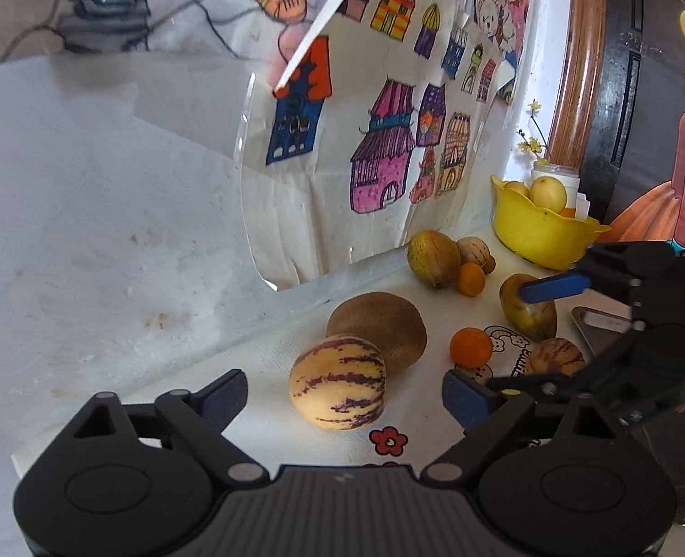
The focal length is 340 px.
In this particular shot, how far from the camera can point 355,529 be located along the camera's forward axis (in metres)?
0.043

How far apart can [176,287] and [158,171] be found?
6.5 centimetres

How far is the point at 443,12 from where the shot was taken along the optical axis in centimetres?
21.7

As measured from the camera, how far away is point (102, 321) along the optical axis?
0.139 m

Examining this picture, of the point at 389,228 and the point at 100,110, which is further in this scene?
the point at 389,228

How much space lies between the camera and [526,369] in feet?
0.733

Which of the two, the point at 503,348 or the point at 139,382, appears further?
the point at 503,348

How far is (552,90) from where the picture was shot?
0.478m

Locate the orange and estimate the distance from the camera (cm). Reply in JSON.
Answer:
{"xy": [471, 348], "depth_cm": 23.1}

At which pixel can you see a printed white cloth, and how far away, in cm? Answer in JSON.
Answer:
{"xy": [269, 413], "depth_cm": 17.3}

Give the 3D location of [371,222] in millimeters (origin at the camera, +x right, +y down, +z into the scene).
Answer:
(25, -47, 281)

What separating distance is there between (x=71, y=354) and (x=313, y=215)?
0.549 ft

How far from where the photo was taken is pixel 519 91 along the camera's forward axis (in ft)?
1.578

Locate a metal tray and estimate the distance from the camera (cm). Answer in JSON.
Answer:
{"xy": [602, 322], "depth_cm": 33.3}

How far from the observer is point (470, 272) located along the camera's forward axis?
1.101ft

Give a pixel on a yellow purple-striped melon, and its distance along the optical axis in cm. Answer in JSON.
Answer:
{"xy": [337, 388], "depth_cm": 14.8}

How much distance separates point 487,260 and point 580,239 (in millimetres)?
191

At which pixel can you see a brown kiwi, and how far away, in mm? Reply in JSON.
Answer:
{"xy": [378, 329], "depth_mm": 197}

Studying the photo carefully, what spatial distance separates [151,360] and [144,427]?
0.109m

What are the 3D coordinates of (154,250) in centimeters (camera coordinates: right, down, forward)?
(-9.4, -1.5, 15.0)

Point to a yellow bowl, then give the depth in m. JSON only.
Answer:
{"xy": [541, 235], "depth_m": 0.427}

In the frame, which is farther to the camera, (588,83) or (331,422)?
(588,83)

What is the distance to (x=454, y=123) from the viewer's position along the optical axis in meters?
0.327
